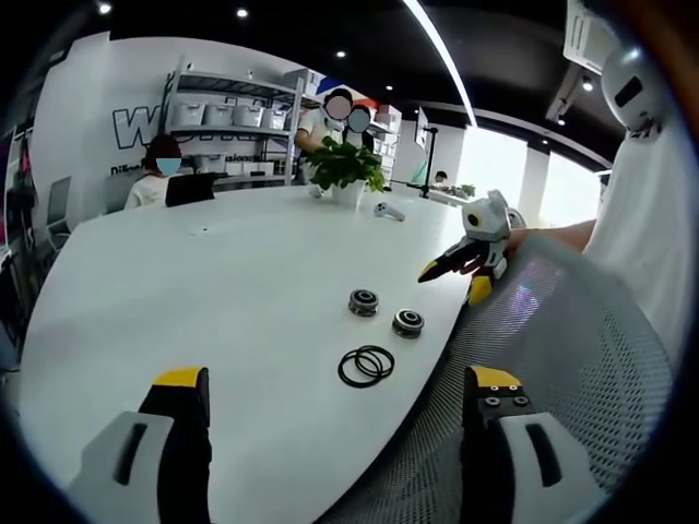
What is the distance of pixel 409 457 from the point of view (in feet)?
0.455

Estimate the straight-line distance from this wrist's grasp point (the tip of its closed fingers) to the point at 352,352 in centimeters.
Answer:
13.7

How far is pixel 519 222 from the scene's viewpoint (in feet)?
2.466

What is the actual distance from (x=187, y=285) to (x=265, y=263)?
15.3 cm

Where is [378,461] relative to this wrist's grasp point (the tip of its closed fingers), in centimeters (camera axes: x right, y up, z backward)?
(2.4, -10.0, -1.9)

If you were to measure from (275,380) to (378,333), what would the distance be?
0.142 meters

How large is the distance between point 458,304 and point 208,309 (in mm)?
399

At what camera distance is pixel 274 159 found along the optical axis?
2852 millimetres

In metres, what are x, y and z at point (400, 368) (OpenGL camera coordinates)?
(0.062, -0.114, -0.232)

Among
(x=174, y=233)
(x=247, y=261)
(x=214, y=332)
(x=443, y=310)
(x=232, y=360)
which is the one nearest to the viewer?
(x=232, y=360)

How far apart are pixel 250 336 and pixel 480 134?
20.329ft

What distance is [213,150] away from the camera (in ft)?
7.302

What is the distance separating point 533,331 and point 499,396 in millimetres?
183

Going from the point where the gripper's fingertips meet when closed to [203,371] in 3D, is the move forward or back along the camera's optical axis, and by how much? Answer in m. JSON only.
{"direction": "back", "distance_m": 0.028}

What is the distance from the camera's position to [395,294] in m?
0.379

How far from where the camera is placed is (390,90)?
12.343ft

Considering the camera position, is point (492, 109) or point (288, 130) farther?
point (492, 109)

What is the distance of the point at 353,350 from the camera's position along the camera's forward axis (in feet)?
0.815

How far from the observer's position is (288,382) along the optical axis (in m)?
0.197

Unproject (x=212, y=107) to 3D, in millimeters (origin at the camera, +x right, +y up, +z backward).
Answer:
(-1247, 1492, -1536)

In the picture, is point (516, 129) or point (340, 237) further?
point (516, 129)

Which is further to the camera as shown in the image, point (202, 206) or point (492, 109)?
point (492, 109)

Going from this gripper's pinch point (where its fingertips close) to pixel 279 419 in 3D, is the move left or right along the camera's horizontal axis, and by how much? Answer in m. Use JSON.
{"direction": "left", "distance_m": 0.059}

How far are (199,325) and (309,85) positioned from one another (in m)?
3.160

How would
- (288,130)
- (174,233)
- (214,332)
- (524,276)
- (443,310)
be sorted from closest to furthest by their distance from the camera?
(214,332) < (524,276) < (443,310) < (174,233) < (288,130)

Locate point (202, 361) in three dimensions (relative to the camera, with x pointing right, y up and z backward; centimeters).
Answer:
(-14.8, -10.1, -19.3)

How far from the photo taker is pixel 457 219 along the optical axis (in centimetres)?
120.9
